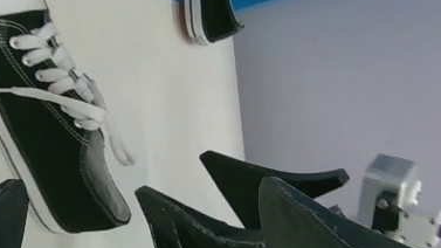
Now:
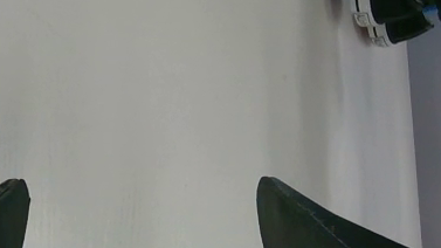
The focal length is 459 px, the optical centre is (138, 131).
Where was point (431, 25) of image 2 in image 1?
[241, 25]
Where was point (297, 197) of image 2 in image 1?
on the gripper
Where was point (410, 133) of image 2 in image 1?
[238, 124]
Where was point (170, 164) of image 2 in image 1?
out of view
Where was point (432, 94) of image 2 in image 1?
[258, 83]
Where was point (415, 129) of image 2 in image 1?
[246, 117]
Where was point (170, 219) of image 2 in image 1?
out of view
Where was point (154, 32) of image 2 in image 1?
out of view
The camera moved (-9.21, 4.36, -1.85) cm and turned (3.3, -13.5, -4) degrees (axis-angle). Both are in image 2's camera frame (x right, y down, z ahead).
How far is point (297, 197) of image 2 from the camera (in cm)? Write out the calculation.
In image 1: it moves with the camera, so can't triangulate
Estimated depth: about 12.1 cm
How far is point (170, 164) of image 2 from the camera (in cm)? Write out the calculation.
In image 1: out of view, so can't triangulate
Estimated depth: about 39.1 cm
